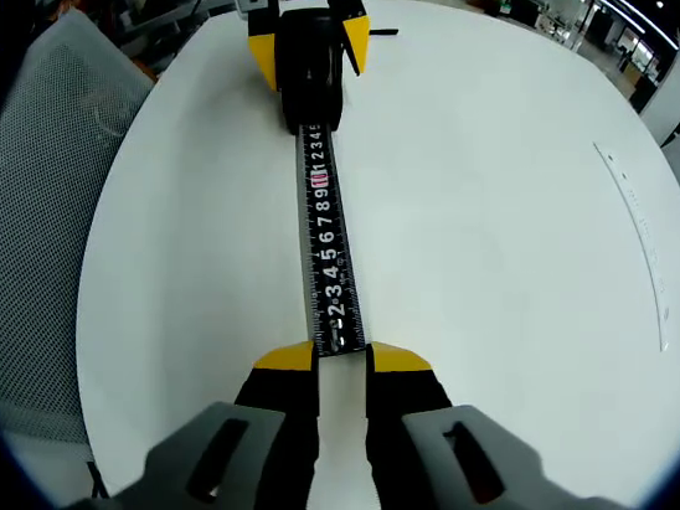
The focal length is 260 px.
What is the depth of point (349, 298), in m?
0.127
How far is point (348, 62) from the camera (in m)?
0.244
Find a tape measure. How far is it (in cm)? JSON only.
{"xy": [329, 273], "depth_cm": 13.3}
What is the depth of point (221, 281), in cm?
13.8
